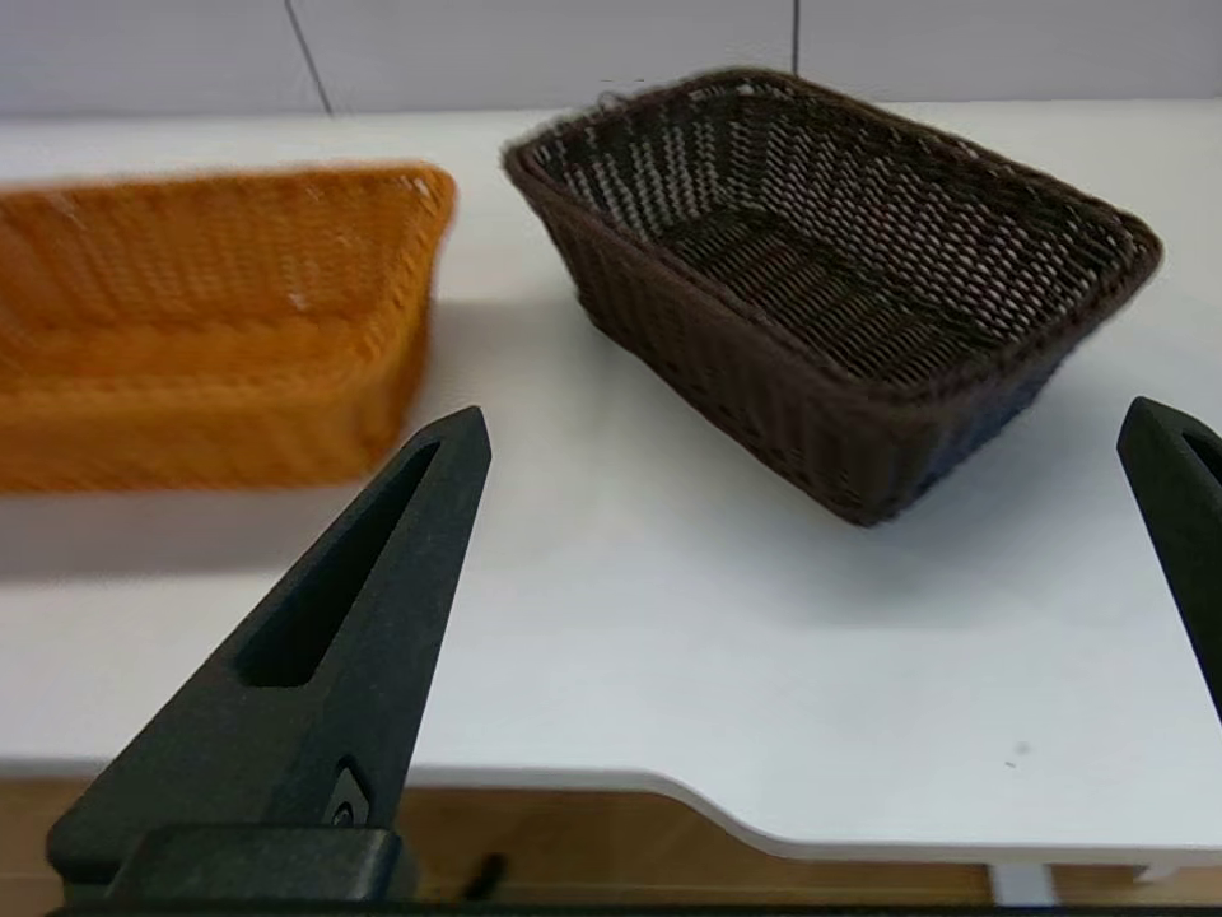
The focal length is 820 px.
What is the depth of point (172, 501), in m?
0.369
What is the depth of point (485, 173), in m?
0.601
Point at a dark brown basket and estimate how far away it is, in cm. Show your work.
Pixel: (834, 279)
Edges: (683, 398), (903, 117)
Size in pixels = √((903 − 683)² + (398 − 117)²) = 357 px
Physical size ≈ 18.1 cm
Depth = focal length × physical size ÷ size in pixels = 820 × 18.1 ÷ 357 = 41.6 cm
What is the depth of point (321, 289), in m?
0.457
